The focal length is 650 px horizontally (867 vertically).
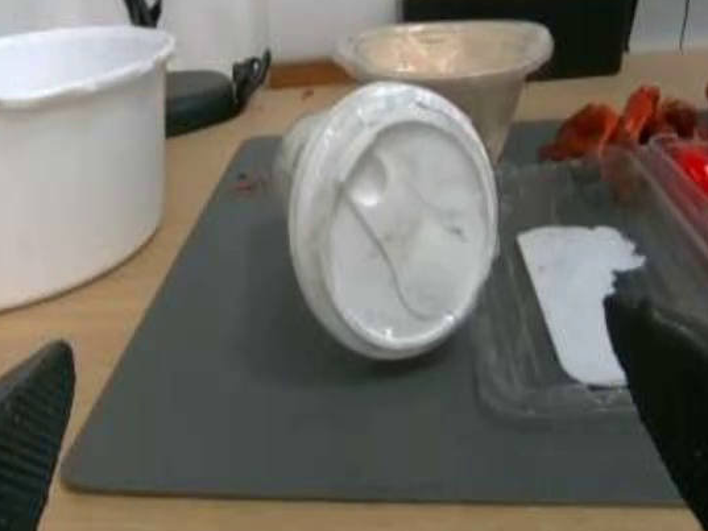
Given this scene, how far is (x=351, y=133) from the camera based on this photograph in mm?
247

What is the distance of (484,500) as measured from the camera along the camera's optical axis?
21.5 cm

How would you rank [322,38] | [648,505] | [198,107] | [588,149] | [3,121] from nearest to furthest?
[648,505], [3,121], [588,149], [198,107], [322,38]

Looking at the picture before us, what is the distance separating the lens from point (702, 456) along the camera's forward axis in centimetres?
9.7

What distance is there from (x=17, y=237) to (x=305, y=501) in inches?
8.12

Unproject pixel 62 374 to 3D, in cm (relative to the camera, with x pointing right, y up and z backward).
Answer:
(-5.1, -1.4, -10.7)

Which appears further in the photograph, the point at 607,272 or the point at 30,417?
the point at 607,272

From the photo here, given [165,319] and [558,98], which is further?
[558,98]

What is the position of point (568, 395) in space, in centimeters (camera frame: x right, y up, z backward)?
(7.6, -3.5, -24.1)

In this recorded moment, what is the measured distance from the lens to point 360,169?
0.822 ft

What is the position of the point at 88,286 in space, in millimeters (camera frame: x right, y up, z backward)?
(-156, -9, -363)

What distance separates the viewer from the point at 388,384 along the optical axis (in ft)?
0.884

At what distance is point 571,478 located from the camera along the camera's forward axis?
8.73 inches

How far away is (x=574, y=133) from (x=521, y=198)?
0.279 feet

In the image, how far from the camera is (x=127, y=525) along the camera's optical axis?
0.212m

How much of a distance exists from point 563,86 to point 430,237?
18.92 inches

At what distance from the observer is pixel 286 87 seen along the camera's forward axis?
2.487ft

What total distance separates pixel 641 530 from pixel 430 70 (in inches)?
15.12

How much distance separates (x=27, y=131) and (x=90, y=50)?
0.617 ft

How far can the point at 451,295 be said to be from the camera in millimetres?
267

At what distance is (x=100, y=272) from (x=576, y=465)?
0.271 metres

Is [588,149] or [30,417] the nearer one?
[30,417]

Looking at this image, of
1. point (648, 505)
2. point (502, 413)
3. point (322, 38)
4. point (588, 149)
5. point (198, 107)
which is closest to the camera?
point (648, 505)
